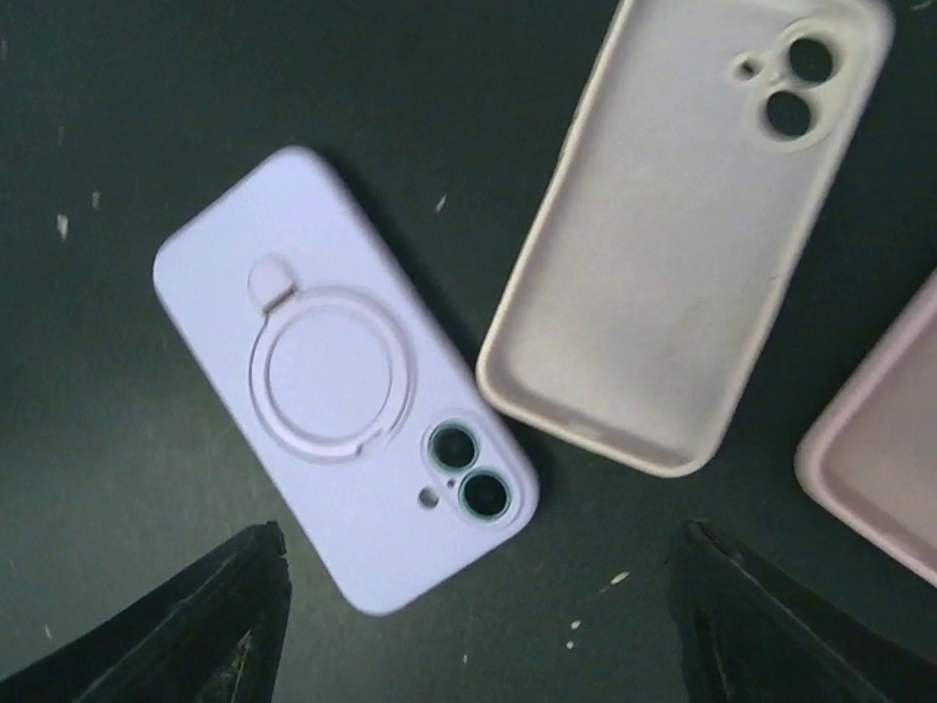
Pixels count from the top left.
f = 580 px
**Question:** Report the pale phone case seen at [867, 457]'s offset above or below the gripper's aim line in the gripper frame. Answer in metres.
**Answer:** 0.025 m down

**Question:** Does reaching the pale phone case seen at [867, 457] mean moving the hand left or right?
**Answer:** right

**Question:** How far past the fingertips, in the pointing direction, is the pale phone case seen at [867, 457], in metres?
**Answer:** 0.063 m

